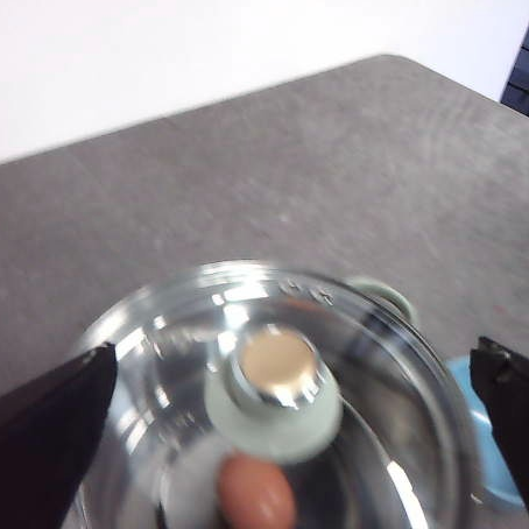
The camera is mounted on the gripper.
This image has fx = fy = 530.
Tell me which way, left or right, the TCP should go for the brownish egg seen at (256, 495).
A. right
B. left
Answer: B. left
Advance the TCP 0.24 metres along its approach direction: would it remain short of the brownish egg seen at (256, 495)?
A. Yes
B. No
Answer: B. No
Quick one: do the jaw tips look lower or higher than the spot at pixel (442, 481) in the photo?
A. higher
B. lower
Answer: A. higher
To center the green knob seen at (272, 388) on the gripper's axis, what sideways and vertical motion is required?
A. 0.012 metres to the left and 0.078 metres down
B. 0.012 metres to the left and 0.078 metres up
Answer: A. 0.012 metres to the left and 0.078 metres down
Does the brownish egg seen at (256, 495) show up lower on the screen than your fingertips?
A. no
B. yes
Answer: B. yes
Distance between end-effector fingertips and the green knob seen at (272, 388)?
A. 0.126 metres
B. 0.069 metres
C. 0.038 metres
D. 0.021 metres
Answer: A. 0.126 metres
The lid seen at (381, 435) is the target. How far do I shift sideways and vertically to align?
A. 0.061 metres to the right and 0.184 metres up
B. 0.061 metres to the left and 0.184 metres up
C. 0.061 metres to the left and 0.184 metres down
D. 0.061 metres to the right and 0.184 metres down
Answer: D. 0.061 metres to the right and 0.184 metres down
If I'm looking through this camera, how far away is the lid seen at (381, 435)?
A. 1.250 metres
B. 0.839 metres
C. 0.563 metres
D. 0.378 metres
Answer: D. 0.378 metres
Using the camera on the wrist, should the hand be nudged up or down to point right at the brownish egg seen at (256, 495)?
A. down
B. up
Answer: A. down
